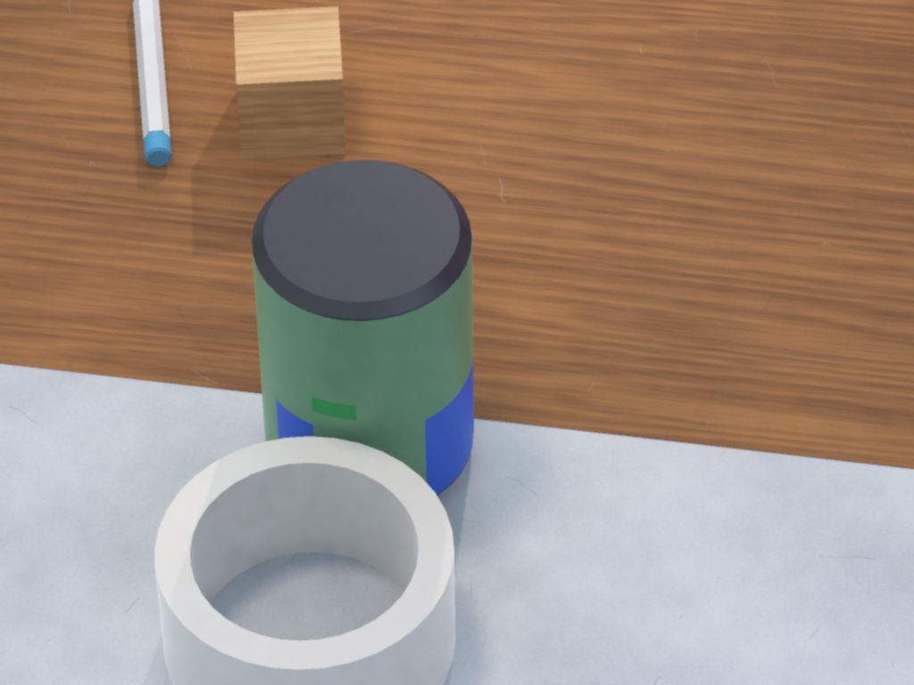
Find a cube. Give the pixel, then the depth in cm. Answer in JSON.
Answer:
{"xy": [289, 82], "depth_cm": 145.0}

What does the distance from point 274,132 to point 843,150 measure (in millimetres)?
217

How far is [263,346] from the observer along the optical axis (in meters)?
1.323

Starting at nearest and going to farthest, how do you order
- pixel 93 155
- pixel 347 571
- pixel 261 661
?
pixel 261 661 → pixel 347 571 → pixel 93 155

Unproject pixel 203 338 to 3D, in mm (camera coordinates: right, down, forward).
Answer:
(-92, -1, 1417)

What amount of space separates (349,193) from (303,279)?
4.3 cm

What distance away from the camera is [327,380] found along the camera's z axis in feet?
4.280

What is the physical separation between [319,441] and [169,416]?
0.301 feet

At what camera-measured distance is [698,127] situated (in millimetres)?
1488

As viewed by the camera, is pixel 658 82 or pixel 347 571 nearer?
pixel 347 571

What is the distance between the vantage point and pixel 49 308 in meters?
1.428

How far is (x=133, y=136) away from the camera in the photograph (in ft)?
4.881

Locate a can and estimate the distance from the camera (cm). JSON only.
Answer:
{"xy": [368, 314], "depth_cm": 127.9}

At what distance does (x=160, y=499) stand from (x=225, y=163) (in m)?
0.167

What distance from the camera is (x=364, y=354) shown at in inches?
50.86

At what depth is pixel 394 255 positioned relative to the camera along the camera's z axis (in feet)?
4.241

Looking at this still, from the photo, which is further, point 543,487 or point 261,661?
point 543,487

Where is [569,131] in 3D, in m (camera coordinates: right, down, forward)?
(0.043, -0.081, 1.487)

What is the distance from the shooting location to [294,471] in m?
1.317
